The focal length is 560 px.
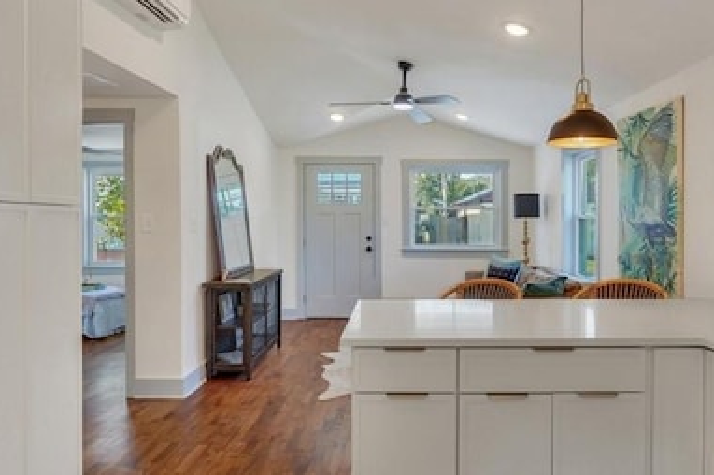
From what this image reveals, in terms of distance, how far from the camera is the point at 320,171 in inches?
286

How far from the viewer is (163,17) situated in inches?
130

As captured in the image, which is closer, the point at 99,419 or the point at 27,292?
the point at 27,292

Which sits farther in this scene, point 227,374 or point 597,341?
point 227,374

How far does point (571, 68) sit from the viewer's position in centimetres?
360

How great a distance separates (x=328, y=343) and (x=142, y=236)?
2.43m

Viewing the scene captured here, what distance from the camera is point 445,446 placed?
1.94 meters

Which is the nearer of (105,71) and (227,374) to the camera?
(105,71)

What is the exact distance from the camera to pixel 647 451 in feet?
6.20

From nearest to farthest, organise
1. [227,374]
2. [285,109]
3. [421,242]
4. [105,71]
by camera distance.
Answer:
[105,71] < [227,374] < [285,109] < [421,242]

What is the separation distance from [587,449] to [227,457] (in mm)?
1939

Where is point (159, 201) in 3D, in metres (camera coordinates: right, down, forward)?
(-1.35, -0.26, 4.02)

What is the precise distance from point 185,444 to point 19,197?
1942mm

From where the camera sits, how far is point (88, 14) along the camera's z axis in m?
2.78

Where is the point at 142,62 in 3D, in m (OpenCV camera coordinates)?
(-1.24, -1.03, 3.36)

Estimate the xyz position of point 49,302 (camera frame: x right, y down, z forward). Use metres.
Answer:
(-1.02, 0.21, 1.98)

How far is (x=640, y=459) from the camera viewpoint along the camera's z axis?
6.21ft

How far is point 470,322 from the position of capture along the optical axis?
220cm

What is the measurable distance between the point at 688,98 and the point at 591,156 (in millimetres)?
2042

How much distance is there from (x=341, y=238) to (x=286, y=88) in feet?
7.75

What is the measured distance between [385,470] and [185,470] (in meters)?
1.41

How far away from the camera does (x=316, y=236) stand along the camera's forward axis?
729cm

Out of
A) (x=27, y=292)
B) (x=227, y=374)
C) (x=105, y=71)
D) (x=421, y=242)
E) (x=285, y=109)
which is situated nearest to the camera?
(x=27, y=292)
